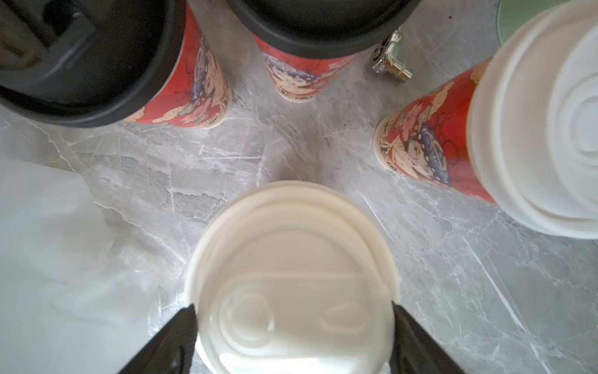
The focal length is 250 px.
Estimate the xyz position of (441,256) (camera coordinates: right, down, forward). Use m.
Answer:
(0.159, 0.073, 0.289)

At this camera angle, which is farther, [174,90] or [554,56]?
[174,90]

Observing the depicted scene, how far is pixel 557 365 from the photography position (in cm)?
31.4

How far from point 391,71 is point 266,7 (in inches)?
7.96

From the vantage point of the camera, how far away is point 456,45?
10.40 inches

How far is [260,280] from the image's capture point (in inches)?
3.45

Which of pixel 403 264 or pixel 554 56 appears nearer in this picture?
pixel 554 56

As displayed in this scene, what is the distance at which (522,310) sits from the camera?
0.303 m

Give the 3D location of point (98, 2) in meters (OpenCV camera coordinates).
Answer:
(-0.062, -0.053, 0.071)

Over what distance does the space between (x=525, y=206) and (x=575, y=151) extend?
2.3cm

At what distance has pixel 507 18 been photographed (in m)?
0.253

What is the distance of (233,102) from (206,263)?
0.197 meters

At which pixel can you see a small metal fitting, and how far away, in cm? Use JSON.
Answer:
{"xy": [389, 60], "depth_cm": 23.9}

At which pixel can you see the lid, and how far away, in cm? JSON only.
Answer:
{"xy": [292, 305], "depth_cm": 8.8}

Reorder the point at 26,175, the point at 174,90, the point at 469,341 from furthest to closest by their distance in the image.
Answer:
the point at 469,341
the point at 26,175
the point at 174,90

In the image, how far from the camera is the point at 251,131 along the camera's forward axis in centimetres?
25.9

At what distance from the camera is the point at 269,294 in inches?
3.46

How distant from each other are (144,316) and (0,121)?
9.73 inches

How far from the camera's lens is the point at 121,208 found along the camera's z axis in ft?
0.846
